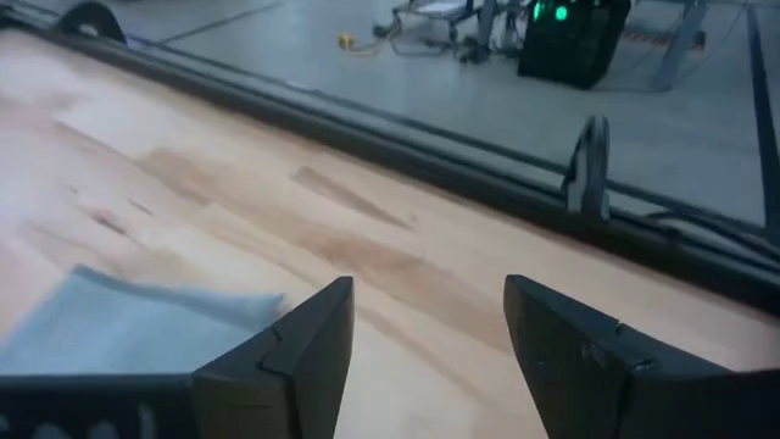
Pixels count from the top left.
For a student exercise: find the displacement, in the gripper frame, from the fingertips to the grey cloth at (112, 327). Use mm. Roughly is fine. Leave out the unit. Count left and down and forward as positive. 139, 54, 56
